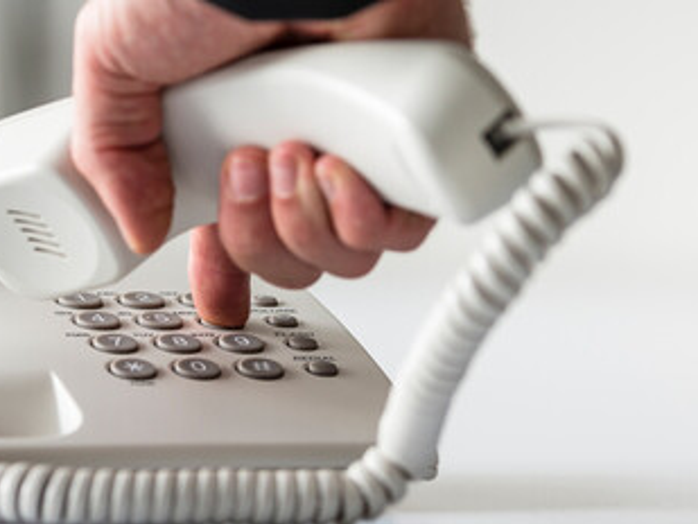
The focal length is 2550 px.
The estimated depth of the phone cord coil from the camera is 80.2 cm.
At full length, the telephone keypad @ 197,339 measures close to 9.8 cm.
